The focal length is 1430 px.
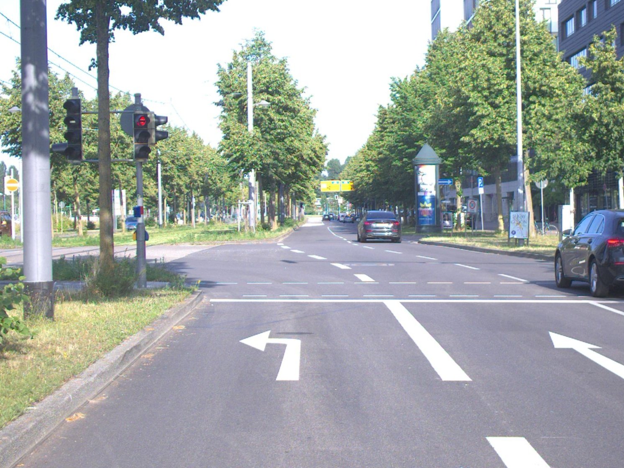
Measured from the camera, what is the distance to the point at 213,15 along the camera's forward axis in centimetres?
2370

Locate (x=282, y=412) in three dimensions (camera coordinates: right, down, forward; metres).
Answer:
(-0.22, 1.29, 10.48)

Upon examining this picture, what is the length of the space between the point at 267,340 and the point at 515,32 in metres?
42.9

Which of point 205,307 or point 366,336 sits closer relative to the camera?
point 366,336

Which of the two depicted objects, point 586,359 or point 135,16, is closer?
point 586,359

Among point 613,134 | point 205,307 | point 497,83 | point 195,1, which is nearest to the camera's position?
point 205,307

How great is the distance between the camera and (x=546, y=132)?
48.3m

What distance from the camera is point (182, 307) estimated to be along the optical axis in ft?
61.7

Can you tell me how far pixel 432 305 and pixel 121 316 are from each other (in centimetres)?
581

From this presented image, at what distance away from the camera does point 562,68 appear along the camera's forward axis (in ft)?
183

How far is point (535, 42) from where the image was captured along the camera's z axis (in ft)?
183

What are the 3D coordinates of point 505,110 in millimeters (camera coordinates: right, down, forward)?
(7611, -4844, 56364)

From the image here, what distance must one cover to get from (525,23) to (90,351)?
1776 inches

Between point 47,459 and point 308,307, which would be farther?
point 308,307

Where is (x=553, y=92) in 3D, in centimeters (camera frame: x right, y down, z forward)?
(946, -551, 5604)

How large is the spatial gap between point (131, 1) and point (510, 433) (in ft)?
42.7

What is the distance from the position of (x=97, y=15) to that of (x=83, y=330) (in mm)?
9442

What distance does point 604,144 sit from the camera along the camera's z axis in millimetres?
40156

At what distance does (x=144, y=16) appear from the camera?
76.9ft

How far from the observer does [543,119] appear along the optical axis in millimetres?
55547

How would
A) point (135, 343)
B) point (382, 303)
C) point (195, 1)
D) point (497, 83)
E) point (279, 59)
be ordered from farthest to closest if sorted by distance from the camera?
point (279, 59), point (497, 83), point (195, 1), point (382, 303), point (135, 343)

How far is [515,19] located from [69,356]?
45.7m

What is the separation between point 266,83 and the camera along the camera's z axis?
3016 inches
